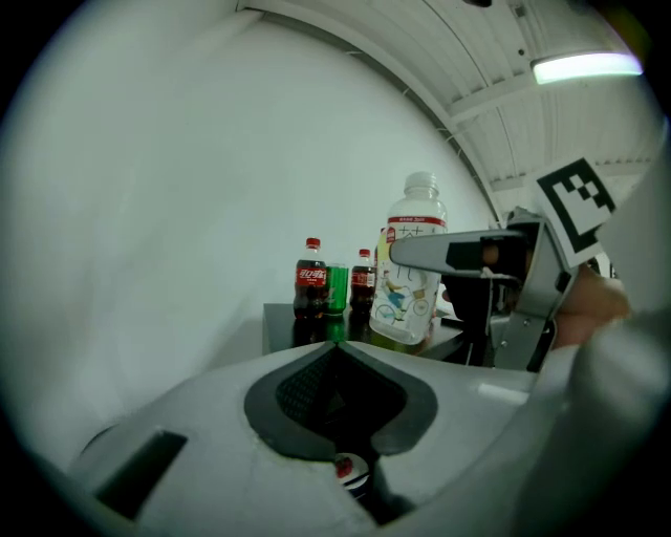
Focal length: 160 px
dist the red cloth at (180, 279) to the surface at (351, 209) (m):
no red cloth in view
green can position in the image:
(336, 288)
